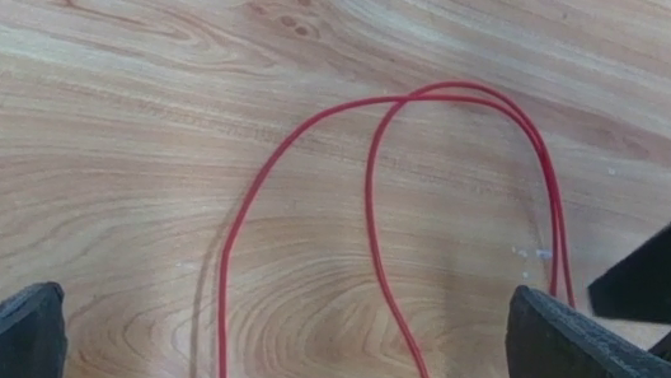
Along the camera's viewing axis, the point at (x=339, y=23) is 277mm out.
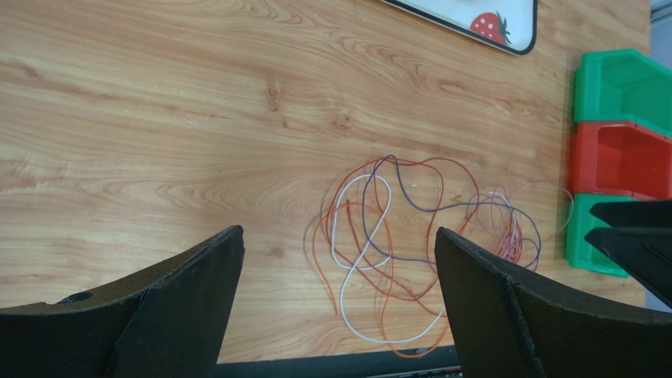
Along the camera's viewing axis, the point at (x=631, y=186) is 626mm out.
